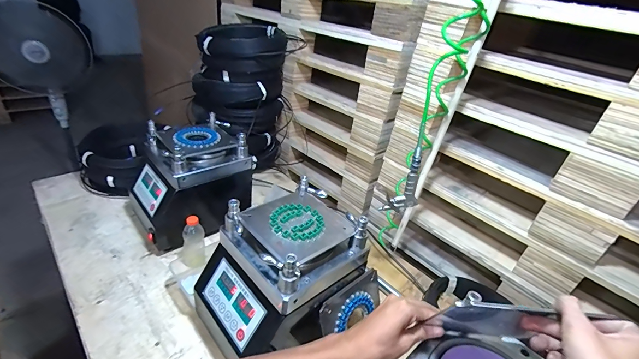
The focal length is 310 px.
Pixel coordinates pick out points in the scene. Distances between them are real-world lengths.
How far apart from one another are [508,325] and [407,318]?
0.603 ft

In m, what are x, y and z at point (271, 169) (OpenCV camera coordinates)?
(-0.205, -0.041, 1.320)

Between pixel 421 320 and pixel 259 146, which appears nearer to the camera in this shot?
pixel 421 320

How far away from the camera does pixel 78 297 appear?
0.692m

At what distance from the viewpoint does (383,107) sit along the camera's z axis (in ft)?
3.268

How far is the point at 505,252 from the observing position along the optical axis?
0.905 m

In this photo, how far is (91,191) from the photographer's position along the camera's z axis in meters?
1.009

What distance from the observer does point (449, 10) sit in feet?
2.604

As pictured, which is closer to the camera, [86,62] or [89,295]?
[89,295]

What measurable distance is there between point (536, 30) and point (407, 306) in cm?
110.4

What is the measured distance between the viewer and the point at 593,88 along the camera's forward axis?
0.615 m

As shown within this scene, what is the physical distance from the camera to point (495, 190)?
3.216 ft

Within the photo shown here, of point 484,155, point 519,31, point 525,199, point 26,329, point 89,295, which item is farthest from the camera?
point 26,329

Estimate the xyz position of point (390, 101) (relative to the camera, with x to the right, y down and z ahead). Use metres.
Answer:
(0.224, -0.245, 0.977)

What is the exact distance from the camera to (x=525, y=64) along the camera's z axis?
2.307ft

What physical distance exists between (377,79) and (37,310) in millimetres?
1879

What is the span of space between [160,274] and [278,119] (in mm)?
772

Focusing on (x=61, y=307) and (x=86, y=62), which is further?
(x=86, y=62)

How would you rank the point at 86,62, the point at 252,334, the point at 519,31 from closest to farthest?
the point at 252,334, the point at 519,31, the point at 86,62

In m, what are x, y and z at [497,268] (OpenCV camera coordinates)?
(0.485, 0.241, 0.844)

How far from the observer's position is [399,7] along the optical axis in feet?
2.846

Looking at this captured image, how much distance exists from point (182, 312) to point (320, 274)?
14.82 inches

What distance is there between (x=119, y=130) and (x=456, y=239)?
1.213 m
